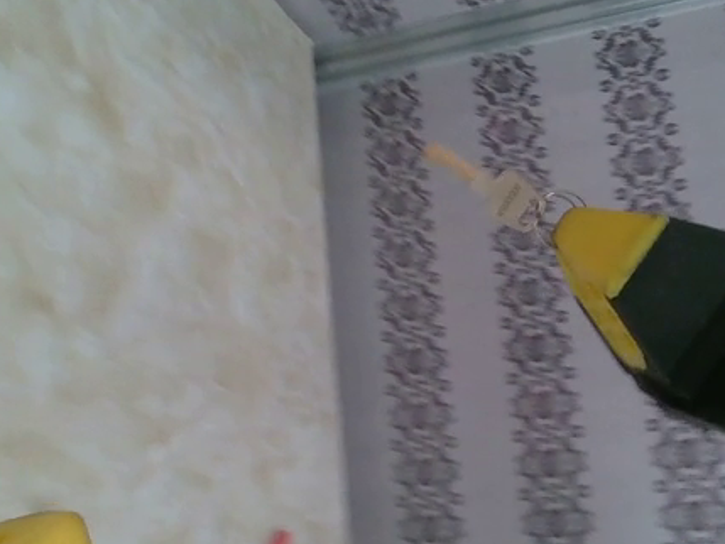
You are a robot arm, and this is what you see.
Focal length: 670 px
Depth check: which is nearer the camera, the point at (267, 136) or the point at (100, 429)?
The point at (100, 429)
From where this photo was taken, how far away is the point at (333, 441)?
66.0 cm
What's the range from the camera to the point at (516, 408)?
68.2 cm
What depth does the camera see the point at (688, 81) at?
67.6 cm
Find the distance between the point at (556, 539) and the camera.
64.6 cm
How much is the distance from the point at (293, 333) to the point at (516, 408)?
25.1 cm
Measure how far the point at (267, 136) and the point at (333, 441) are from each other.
30.1 cm
